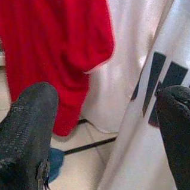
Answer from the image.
What's the as-the-crow-flies distance from the spot at 105,45 to the spot at 189,130?
Options: 0.570 m | 1.159 m | 0.138 m | 0.280 m
0.570 m
How far back from the spot at 189,130 is the spot at 107,114 along the optical axis?
Options: 2.001 m | 0.984 m
0.984 m
If you measured from the camera, how much farther would the spot at 169,34 be than the spot at 189,121?
Options: 0.180 m | 0.324 m
0.324 m
In terms of depth, which comes first from the camera: the spot at 72,105 or the spot at 100,107?
Options: the spot at 100,107 | the spot at 72,105
the spot at 72,105
Distance of the spot at 72,105 relative to the spot at 107,114?
Options: 0.286 m | 0.490 m | 0.167 m
0.286 m
Estimate how far the spot at 189,121 lies from the spot at 100,107 in the physical scene.
Options: 0.983 m | 1.760 m
0.983 m
